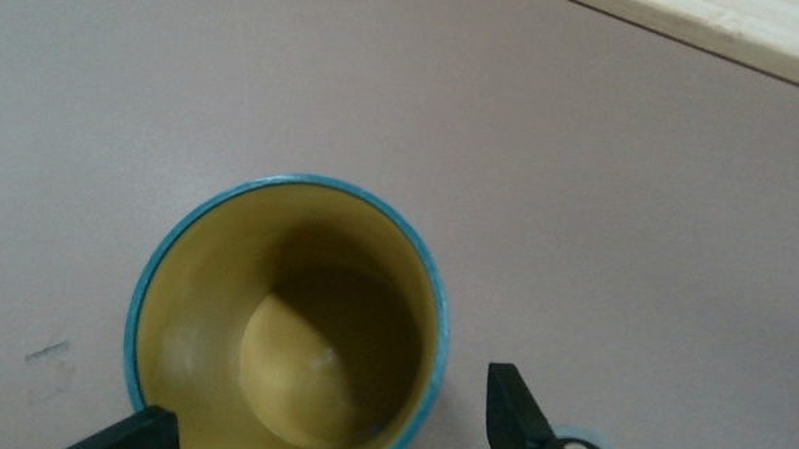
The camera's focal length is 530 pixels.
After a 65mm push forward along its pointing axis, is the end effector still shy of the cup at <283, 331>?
No
